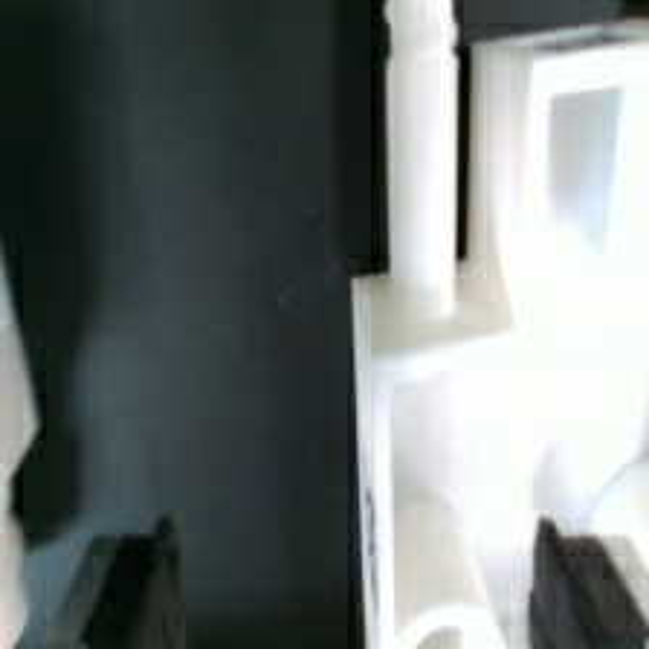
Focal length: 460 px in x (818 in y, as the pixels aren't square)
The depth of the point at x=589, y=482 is 5.4 in.
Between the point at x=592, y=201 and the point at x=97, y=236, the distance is 5.0 in.
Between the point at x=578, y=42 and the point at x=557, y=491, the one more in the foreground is the point at x=578, y=42.
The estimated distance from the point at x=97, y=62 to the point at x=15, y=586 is 3.1 in.
